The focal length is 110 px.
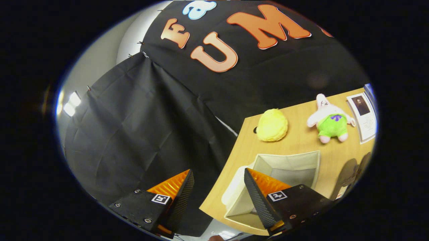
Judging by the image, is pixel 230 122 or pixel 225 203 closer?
pixel 225 203

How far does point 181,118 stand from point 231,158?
0.611 meters

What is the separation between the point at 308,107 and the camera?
436 millimetres

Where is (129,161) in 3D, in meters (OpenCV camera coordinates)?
(-0.723, 0.341, 0.628)

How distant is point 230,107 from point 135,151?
92.2 cm

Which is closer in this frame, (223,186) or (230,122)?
(223,186)

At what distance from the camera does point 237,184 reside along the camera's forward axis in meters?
0.438

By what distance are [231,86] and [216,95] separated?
0.205 metres

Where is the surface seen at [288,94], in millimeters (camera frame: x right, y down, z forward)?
(443, -218, 559)

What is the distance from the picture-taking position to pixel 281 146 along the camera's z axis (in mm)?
430

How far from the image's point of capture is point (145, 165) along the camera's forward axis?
0.689 m

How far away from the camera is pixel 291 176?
281mm

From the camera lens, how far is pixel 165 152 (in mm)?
802

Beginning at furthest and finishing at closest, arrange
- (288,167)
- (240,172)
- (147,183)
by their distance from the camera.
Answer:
1. (147,183)
2. (240,172)
3. (288,167)

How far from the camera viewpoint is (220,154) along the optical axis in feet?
3.362

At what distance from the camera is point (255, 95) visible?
2.332 ft

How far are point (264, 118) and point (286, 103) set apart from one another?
0.972ft
